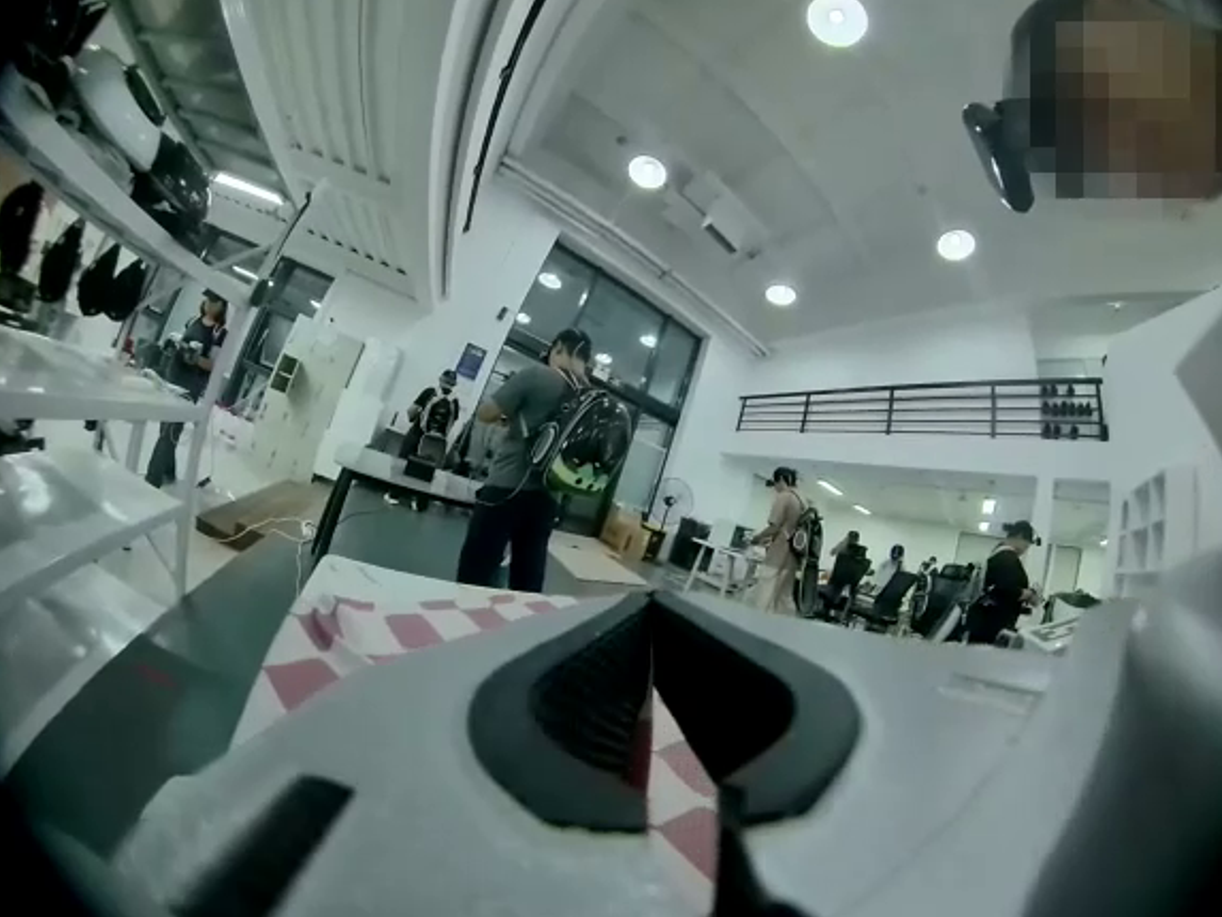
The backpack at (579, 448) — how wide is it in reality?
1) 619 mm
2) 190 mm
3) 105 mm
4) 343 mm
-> 4
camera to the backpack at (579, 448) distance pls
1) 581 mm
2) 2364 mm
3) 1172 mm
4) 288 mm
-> 3
